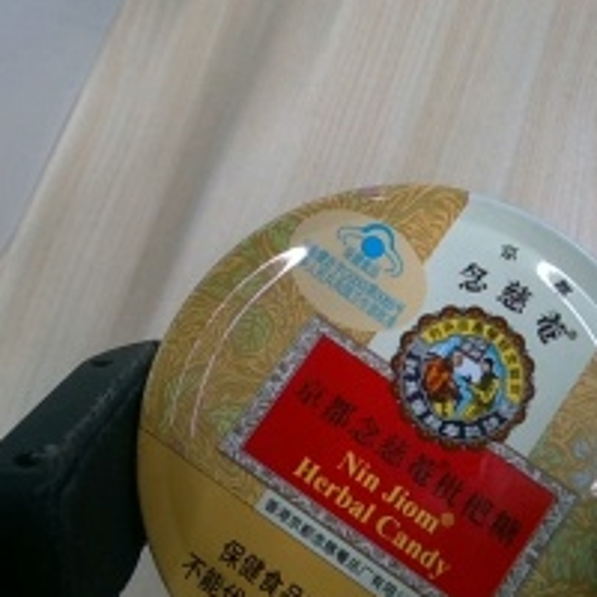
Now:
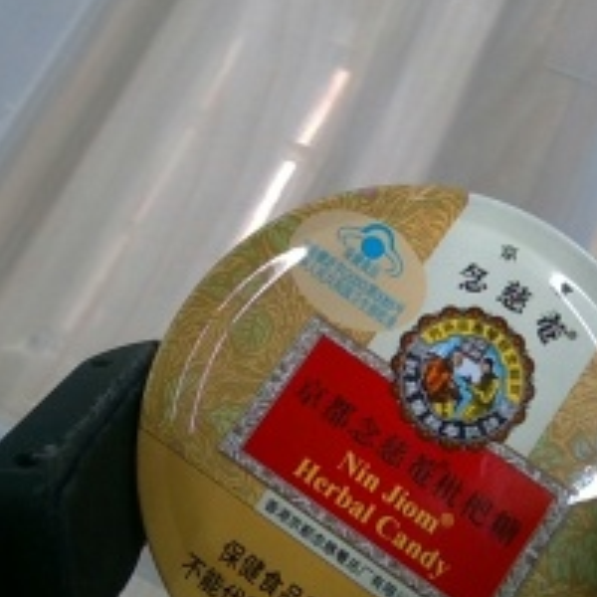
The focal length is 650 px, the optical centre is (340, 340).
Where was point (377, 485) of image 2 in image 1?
moved
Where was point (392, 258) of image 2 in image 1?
moved
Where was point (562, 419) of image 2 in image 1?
moved
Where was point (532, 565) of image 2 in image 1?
moved
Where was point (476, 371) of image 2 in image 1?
moved
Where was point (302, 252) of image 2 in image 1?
moved
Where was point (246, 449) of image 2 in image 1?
moved
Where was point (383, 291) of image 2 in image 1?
moved
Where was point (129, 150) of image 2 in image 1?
out of view
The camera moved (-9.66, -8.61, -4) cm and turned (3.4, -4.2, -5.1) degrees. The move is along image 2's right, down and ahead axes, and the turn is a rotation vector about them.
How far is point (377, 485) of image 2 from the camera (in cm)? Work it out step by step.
Match in image 1: it moved, so can't triangulate
Depth by eye: about 7.9 cm
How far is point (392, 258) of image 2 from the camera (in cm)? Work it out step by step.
Match in image 1: it moved, so can't triangulate
Depth by eye: about 8.2 cm
